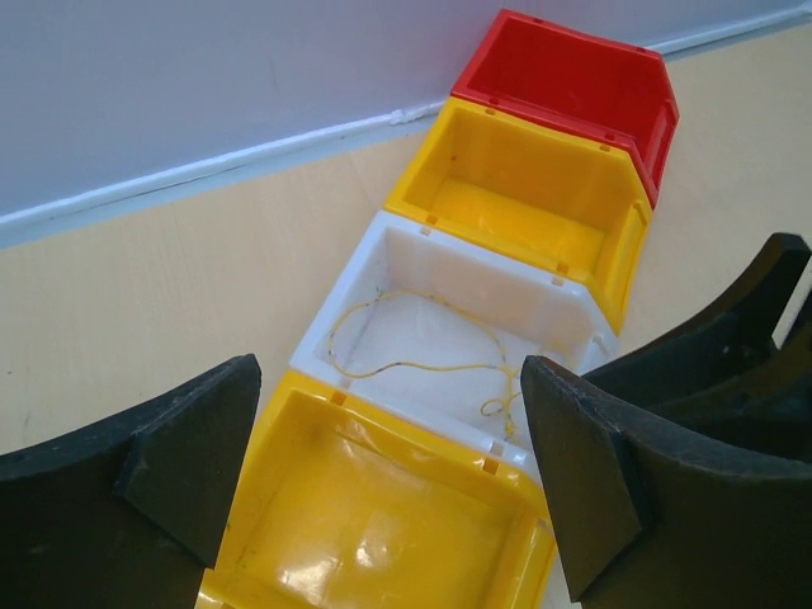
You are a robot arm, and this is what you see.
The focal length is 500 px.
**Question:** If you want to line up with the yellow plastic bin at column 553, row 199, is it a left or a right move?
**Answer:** Right, judging by the image.

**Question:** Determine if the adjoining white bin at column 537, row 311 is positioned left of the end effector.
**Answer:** No

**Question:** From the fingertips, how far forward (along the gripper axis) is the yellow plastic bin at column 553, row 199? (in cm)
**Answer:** 24.8 centimetres forward.

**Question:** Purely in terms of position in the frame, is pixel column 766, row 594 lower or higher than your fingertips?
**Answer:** Pixel column 766, row 594 is lower in the frame.

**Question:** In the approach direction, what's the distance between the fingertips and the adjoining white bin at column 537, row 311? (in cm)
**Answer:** About 12.8 centimetres, forward only.

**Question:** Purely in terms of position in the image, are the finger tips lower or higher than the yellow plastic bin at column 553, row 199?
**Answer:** The finger tips are lower in the image.

